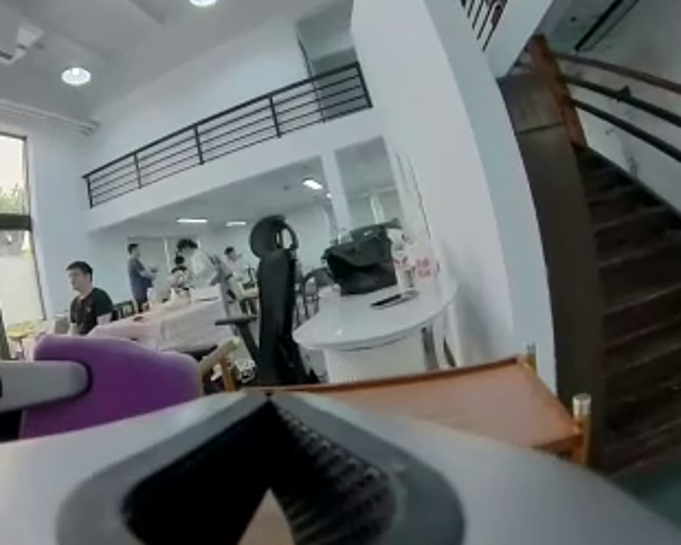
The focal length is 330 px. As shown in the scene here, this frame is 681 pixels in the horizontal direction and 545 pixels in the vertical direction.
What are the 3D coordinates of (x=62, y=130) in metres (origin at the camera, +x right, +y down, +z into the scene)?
(-5.210, -2.644, 4.558)

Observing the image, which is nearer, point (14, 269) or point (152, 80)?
point (14, 269)

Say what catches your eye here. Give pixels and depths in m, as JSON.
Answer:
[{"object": "cloth", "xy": [117, 383], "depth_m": 0.192}, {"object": "cart", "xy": [455, 409], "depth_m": 0.547}]

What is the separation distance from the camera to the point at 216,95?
15.385 feet

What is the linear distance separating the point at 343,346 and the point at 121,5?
5984 millimetres

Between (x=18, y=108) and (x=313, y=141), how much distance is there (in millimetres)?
5128

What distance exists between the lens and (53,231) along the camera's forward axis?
443.0 cm

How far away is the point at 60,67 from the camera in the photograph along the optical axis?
12.551 feet

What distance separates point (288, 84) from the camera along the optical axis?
459.0 centimetres

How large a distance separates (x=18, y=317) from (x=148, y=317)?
4353 mm

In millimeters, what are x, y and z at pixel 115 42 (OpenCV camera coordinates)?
(-3744, -3957, 4044)

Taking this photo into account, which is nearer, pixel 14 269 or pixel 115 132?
pixel 14 269

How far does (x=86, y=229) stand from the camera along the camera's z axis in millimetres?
5108

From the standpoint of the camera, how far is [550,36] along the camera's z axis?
235.5 centimetres

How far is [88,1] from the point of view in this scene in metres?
3.035

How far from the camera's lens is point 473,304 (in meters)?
1.233

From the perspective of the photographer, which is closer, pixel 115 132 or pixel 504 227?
pixel 504 227

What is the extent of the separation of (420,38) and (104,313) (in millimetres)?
2658
